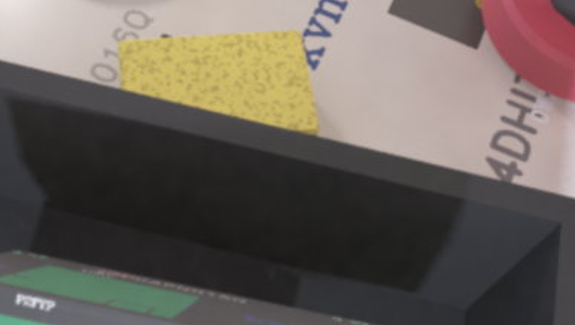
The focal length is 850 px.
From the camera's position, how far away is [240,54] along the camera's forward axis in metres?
0.47

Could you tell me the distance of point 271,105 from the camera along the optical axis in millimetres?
458

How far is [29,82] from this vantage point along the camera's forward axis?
0.35 m

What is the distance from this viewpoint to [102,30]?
1.681 feet

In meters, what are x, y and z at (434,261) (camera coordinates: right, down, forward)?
(0.071, 0.048, 0.414)

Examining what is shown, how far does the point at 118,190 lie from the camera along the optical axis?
1.359 feet

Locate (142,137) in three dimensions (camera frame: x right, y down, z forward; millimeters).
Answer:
(-62, -11, 363)

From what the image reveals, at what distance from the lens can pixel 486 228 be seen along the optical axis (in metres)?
0.38

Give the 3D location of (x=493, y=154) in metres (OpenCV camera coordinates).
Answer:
(0.120, -0.004, 0.510)

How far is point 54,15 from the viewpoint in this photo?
0.51m

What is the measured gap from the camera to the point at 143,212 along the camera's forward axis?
432 mm

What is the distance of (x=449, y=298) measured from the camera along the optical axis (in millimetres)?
451
